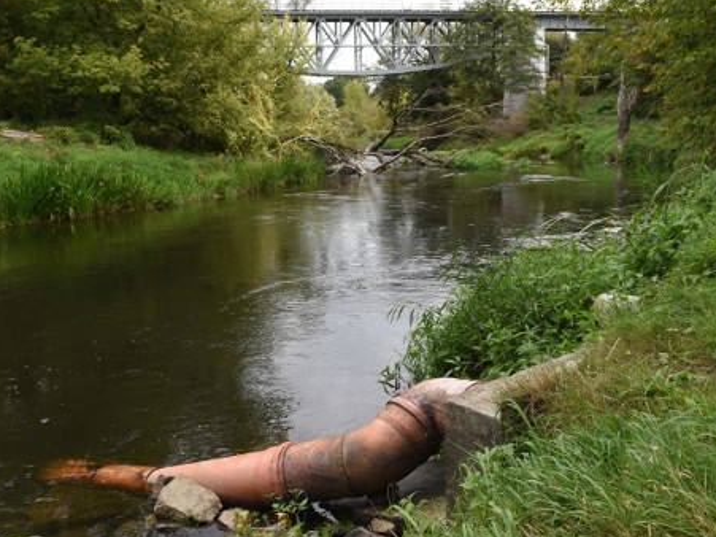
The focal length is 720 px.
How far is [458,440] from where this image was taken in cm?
364

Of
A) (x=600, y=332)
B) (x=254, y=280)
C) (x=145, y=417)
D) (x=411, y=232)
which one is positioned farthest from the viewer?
(x=411, y=232)

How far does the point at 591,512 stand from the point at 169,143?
23.7 metres

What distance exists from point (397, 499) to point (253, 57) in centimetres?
2279

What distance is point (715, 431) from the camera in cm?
264

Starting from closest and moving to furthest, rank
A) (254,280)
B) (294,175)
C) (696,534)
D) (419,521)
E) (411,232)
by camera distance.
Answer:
(696,534) → (419,521) → (254,280) → (411,232) → (294,175)

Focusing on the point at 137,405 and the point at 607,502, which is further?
the point at 137,405

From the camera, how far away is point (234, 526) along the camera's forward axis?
151 inches

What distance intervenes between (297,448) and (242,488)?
388mm

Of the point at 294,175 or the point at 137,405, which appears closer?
the point at 137,405

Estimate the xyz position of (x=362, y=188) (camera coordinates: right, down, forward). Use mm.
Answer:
(146, -2709, 24162)

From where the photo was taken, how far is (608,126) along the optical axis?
4195 centimetres

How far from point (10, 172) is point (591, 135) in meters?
31.6

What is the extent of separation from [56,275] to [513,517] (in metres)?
8.96

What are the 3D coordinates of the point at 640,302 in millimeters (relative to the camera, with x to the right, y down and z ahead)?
(1665, 199, 4396)

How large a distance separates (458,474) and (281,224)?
1191 centimetres

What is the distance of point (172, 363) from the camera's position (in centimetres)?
646

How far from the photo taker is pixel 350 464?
394 centimetres

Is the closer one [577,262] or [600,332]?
[600,332]

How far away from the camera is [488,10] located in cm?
5133

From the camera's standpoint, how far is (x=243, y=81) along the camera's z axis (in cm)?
2514

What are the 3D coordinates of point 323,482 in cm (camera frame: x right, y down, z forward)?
(-20, 118, 399)

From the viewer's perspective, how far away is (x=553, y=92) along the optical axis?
165ft
